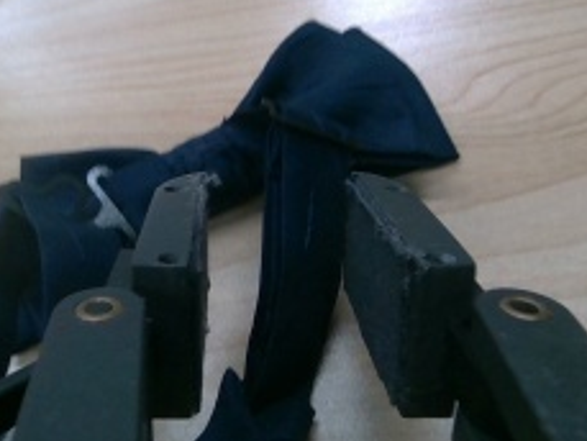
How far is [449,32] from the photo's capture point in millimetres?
166

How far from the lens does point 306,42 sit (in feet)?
0.474

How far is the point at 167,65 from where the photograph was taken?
173 mm

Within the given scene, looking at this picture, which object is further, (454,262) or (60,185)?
(60,185)

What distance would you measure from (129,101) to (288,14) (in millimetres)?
59

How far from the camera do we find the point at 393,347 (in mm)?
79

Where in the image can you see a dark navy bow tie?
[360,96]

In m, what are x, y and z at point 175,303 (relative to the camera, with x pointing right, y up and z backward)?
(-0.015, -0.011, -0.072)

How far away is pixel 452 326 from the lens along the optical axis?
7.5 centimetres

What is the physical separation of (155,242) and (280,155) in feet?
0.094

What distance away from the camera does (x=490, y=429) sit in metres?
0.069

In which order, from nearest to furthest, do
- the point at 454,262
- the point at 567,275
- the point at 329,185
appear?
the point at 454,262 → the point at 329,185 → the point at 567,275

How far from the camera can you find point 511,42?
6.34 inches

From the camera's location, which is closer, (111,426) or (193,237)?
(111,426)

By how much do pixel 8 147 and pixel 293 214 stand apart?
0.112 meters

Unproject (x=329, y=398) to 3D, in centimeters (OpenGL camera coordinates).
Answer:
(0.7, -3.6, -11.5)

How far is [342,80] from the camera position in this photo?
0.138 m

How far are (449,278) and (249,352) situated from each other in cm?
4.8
